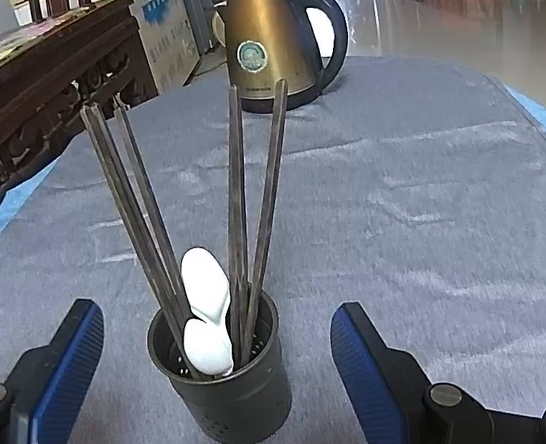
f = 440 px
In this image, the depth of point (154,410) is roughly 31.8 cm.
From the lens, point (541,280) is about 34.9 cm away.
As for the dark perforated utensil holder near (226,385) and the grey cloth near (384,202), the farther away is the grey cloth.
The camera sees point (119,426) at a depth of 30.8 cm.
